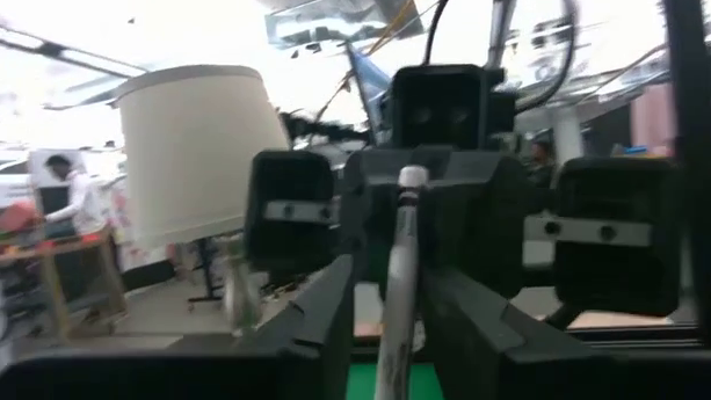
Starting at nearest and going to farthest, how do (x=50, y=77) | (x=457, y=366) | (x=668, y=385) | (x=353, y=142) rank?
1. (x=668, y=385)
2. (x=457, y=366)
3. (x=353, y=142)
4. (x=50, y=77)

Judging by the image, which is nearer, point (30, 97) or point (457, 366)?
point (457, 366)

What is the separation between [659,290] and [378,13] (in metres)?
3.99

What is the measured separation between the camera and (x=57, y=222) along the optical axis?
147.65 inches

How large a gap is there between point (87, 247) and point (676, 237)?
466.0 centimetres

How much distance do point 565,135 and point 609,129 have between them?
16.45 inches

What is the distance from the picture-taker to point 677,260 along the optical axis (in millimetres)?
141

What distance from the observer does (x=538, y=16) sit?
3.93 meters

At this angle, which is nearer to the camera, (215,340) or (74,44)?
(215,340)

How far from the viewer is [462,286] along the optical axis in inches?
3.27

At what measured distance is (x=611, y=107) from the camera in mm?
3931

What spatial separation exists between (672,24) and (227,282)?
684 mm

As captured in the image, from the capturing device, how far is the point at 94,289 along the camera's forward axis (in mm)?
3897

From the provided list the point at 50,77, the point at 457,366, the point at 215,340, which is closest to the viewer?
the point at 457,366

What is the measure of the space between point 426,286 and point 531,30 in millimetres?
4704

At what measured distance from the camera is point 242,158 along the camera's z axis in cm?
46.8

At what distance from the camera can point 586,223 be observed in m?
0.15

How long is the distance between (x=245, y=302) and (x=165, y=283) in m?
5.67

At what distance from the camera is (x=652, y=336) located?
53.2 cm

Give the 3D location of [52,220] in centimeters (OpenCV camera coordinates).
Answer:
(-305.6, 21.1, 372.8)

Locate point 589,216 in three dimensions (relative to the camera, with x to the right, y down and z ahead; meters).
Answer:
(0.101, 0.007, 0.161)

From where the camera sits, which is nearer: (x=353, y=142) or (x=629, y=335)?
(x=629, y=335)

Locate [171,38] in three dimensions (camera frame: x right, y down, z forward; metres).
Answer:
(-1.821, -1.589, 3.692)
